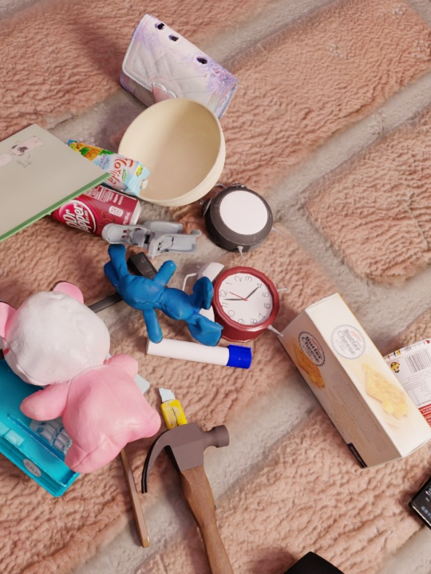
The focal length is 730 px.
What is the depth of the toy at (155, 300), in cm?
88.7
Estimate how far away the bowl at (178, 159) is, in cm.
99.0
